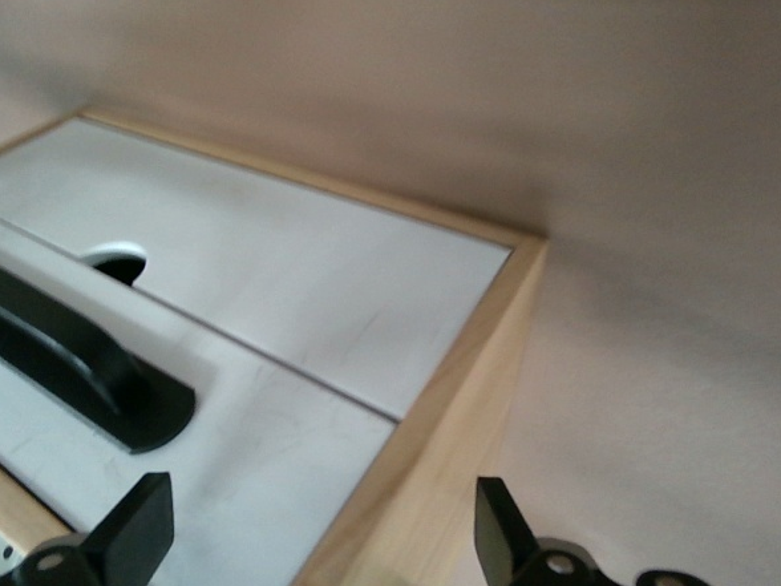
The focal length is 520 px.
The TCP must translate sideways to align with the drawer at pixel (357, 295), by 0.01 meters right.
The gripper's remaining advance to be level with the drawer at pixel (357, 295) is 0.06 meters.
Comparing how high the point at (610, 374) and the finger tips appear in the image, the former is higher.
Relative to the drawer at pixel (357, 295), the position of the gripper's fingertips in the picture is lower.
